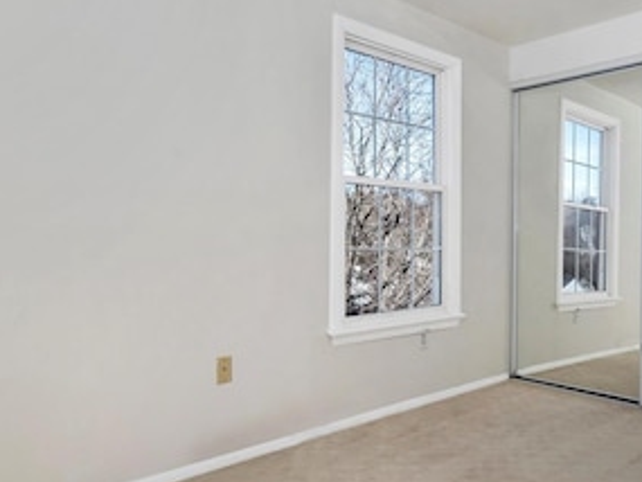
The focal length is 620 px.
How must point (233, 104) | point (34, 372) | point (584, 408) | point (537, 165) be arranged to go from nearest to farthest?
point (34, 372) < point (233, 104) < point (584, 408) < point (537, 165)

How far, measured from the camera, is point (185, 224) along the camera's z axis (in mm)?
2594

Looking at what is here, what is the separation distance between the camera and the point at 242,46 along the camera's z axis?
2.75m

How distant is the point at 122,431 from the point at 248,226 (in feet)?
3.18

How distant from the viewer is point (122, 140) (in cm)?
241

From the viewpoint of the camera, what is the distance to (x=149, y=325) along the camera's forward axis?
8.21 feet

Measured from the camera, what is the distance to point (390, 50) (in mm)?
3416

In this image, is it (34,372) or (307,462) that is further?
(307,462)

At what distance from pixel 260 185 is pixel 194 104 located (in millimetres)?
457

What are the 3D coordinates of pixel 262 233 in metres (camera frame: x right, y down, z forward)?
(-0.25, -0.04, 2.84)

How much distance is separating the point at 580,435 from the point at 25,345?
2510 millimetres

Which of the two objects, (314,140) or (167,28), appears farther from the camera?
(314,140)

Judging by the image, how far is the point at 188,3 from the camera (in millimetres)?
2586

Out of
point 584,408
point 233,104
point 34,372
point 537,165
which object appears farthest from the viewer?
point 537,165

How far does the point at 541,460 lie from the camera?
8.82ft

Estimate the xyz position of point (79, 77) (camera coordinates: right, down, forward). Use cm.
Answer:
(-86, -59, 231)

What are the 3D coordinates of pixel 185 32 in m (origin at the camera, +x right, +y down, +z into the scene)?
(-0.54, -0.86, 2.58)

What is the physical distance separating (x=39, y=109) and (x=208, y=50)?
74 centimetres

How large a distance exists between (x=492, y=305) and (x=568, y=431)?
1.11 meters

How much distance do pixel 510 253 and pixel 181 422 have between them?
99.0 inches

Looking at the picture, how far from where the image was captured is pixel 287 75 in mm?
2912

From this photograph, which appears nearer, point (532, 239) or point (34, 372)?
point (34, 372)

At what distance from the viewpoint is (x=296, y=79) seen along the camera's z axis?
9.67ft
